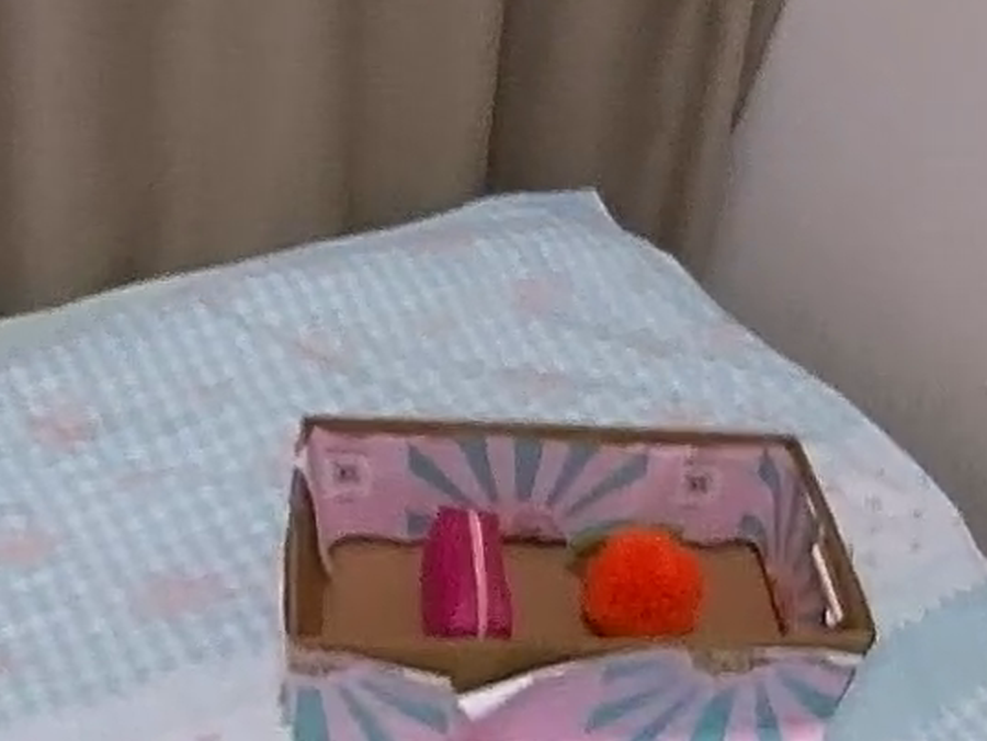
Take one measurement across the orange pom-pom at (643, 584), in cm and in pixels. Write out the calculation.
Physical size ≈ 7.5 cm
Edge pixels: (581, 584), (706, 584)
Size in pixels = 706 − 581 = 125 px
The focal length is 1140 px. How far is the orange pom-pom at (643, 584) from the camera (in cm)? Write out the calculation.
Depth = focal length × physical size / size in pixels = 1140 × 7.5 / 125 = 68.4 cm
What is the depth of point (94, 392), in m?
0.773
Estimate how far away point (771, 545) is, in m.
0.722
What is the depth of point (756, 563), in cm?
73.7
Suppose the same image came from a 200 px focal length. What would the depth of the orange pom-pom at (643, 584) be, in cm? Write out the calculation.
Depth = focal length × physical size / size in pixels = 200 × 7.5 / 125 = 12.0 cm
